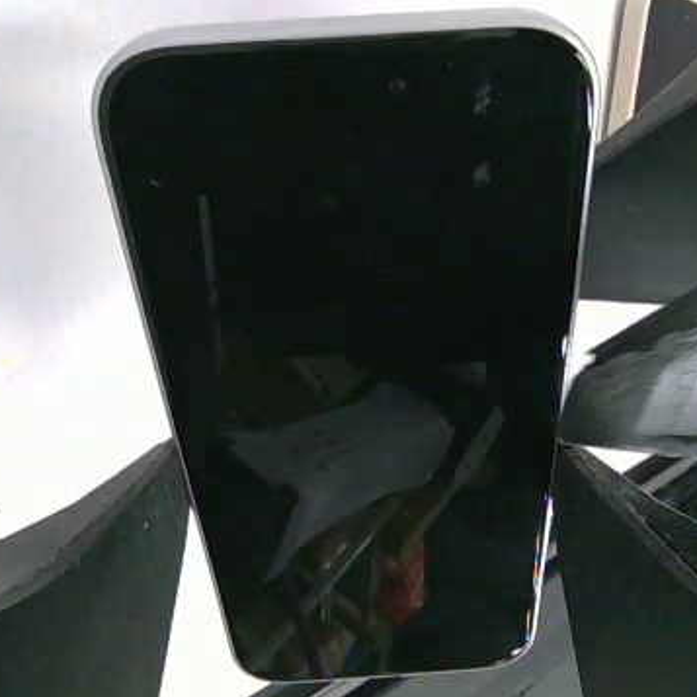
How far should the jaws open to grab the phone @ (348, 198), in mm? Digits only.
67
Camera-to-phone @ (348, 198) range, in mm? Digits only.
109
